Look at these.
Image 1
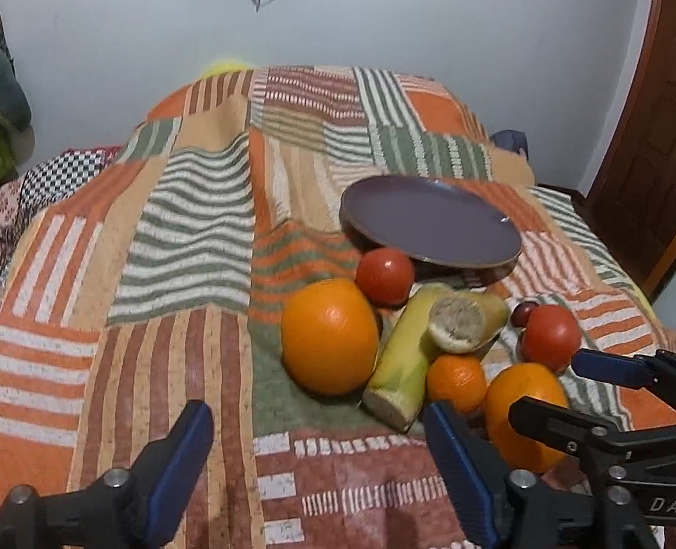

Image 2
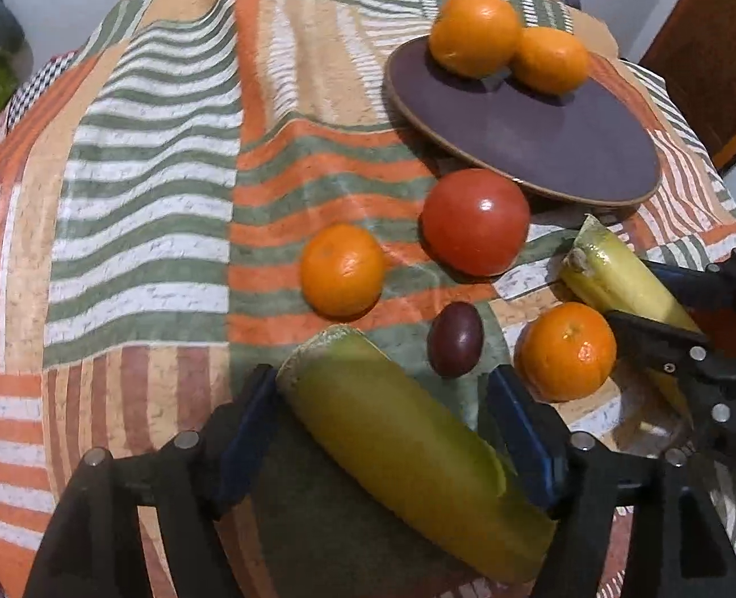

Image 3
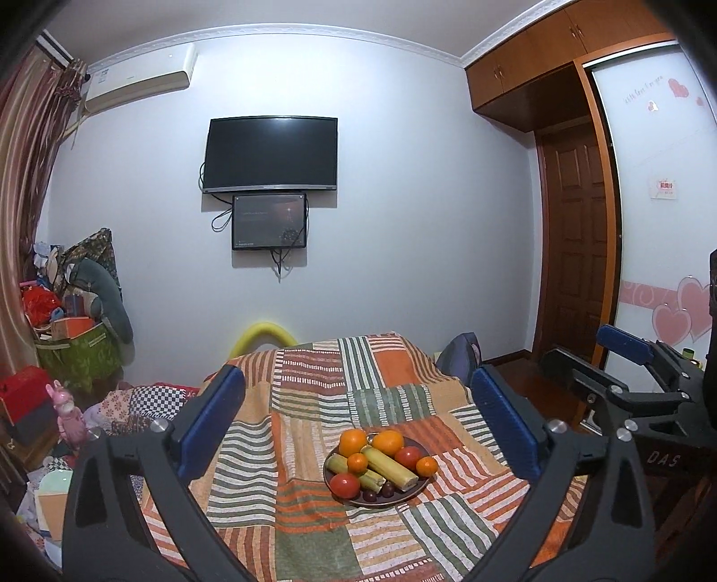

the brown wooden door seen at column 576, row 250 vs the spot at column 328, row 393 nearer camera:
spot at column 328, row 393
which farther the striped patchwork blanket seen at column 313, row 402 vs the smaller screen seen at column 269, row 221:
smaller screen
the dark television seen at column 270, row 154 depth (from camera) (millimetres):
1267
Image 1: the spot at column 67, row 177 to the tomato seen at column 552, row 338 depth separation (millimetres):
420
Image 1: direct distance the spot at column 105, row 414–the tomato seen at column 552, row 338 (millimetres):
302
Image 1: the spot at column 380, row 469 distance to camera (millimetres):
160
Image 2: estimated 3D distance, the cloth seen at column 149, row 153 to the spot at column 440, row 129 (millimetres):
170
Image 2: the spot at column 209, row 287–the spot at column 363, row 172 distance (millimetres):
85
